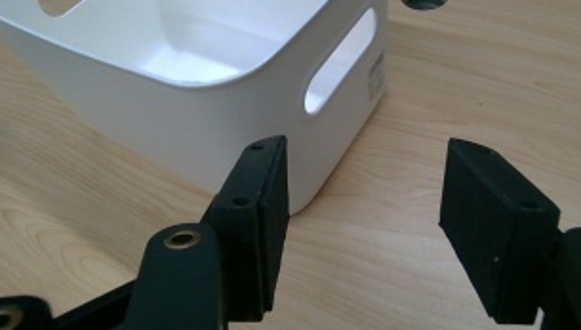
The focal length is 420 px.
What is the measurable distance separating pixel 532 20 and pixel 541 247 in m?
0.382

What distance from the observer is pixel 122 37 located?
0.402m

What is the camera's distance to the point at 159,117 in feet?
0.777

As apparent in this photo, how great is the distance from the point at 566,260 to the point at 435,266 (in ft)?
0.695

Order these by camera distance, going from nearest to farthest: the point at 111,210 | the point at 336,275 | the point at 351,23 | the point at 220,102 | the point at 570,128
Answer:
the point at 220,102
the point at 351,23
the point at 336,275
the point at 570,128
the point at 111,210

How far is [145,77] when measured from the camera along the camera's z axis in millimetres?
193

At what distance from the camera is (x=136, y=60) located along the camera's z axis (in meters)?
0.420

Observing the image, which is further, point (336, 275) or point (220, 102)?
point (336, 275)

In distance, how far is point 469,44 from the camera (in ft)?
1.200

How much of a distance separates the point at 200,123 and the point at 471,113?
0.729 ft

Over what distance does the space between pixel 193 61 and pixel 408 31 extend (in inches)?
8.44

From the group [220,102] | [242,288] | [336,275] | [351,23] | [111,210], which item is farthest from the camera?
[111,210]

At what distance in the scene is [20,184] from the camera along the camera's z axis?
1.258 feet

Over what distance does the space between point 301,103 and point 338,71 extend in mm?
159

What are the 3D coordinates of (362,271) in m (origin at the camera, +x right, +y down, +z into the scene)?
(0.048, 0.070, 0.271)

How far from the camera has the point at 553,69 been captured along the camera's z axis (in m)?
0.330

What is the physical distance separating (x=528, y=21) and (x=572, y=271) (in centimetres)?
38.7

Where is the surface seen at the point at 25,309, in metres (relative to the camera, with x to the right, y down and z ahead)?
(-0.036, 0.020, 0.061)

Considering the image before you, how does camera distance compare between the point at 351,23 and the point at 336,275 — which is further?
the point at 336,275

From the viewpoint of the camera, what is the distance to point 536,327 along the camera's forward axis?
0.229 meters

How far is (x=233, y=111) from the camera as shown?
0.197 m

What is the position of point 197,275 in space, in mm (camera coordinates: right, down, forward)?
(-14, 16, 63)
